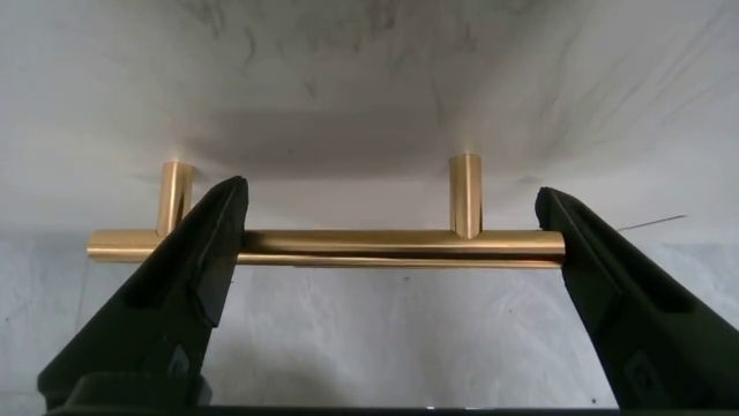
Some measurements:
How far away from the viewer does pixel (545, 388) sit? I need it in meters. No need to be exact.

Approx. 0.47m

What's the distance from my viewpoint to pixel (375, 284)? I need it in meters. No need to be exact.

Approx. 0.51m

Let me know the depth of pixel (315, 313). I need it in meters. No need to be exact.

Approx. 0.51m

how far pixel (342, 362) from pixel (545, 388)
I need it in meters. No need to be exact.

Approx. 0.26m

distance from camera to pixel (342, 362)? I need it in meters. No need to be exact.

Approx. 0.50m

Is distance camera to pixel (313, 289) smaller than 0.3m? Yes or no?

No

distance camera pixel (506, 348)
I need it in meters. No need to be exact.

Approx. 0.48m

Check: pixel (314, 357) nearer than 0.8m to camera? Yes or no?

Yes

